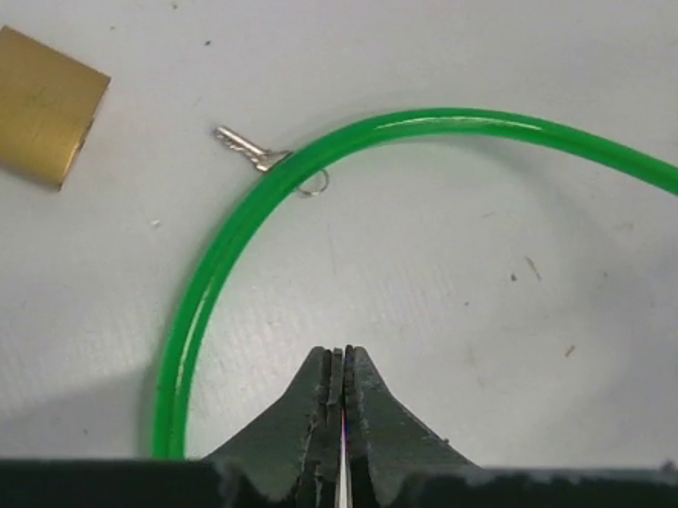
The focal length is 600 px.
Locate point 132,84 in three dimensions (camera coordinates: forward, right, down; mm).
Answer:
(248, -84, -69)

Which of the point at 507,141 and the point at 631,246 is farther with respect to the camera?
the point at 631,246

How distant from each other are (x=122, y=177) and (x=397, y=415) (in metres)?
0.180

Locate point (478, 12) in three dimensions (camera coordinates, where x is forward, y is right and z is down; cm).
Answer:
(34.6, 7.9, -13.7)

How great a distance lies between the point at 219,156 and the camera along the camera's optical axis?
258 millimetres

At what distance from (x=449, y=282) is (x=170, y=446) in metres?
0.155

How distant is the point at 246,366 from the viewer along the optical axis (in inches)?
9.63

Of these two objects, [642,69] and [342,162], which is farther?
[642,69]

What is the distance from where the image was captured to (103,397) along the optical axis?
218 millimetres

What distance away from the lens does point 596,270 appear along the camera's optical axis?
349mm

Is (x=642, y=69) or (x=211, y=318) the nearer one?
(x=211, y=318)

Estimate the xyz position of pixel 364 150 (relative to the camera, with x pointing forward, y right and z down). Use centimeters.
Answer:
(29.2, 1.2, -5.0)

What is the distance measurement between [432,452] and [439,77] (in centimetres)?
27.4

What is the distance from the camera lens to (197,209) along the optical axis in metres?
0.249

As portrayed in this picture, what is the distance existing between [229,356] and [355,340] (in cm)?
5.8

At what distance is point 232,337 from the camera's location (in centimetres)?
24.5

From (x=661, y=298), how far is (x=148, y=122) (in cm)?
31.7

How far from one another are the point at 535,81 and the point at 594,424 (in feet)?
0.658

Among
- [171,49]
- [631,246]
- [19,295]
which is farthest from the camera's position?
[631,246]

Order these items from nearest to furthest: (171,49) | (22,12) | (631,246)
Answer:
(22,12), (171,49), (631,246)

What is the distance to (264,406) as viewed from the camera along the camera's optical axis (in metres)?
0.245

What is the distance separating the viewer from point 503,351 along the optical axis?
0.306m

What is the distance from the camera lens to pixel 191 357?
0.225 meters
